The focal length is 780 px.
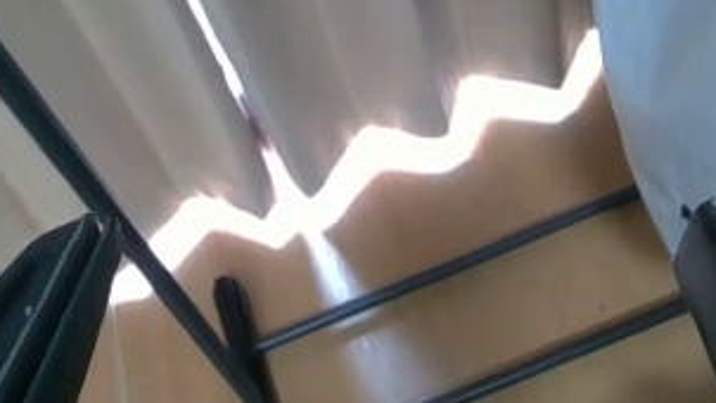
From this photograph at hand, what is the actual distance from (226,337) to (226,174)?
20.6 centimetres

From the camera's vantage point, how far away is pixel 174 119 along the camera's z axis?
2.927ft

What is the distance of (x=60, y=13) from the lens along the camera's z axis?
0.759m

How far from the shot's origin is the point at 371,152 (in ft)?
3.544

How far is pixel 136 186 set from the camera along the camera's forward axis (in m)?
0.927

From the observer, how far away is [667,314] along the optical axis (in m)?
0.865

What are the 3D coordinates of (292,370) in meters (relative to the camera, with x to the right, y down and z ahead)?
(-0.082, 0.210, 0.933)

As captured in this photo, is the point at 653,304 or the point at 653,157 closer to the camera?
the point at 653,157

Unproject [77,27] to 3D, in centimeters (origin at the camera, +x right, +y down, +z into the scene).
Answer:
(-28.3, -17.4, 77.9)

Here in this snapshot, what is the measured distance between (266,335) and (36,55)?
0.427 meters

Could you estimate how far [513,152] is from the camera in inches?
41.65

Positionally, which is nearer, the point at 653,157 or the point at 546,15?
the point at 653,157

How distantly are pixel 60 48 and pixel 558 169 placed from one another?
24.63 inches

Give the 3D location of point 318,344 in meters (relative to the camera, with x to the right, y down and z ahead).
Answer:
(-0.050, 0.180, 0.947)

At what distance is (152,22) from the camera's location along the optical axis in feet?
2.557

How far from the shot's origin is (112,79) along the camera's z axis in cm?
84.2

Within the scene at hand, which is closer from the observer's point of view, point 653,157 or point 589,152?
point 653,157

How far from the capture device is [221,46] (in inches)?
33.36

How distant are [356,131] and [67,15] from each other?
1.378ft

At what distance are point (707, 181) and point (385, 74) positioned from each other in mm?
466

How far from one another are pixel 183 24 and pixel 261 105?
0.148 m
